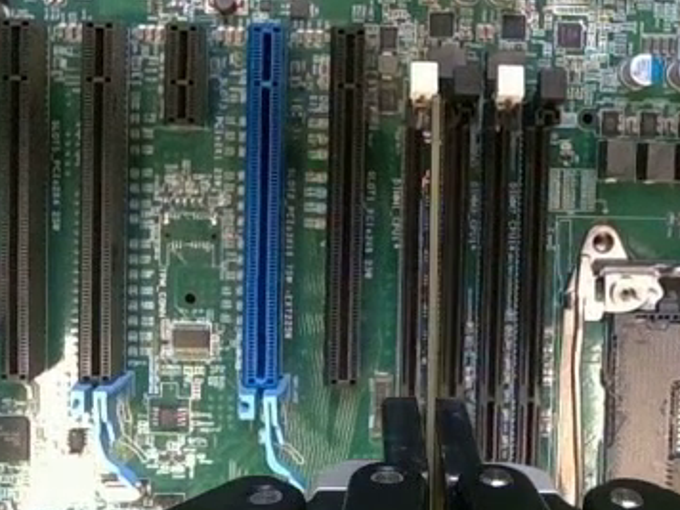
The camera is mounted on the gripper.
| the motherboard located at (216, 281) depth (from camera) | 7.8 in |
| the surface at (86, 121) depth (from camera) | 7.3 in |
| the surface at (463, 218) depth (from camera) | 7.6 in |
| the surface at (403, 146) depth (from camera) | 7.6 in |
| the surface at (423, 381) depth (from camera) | 7.8 in |
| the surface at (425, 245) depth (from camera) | 7.7 in |
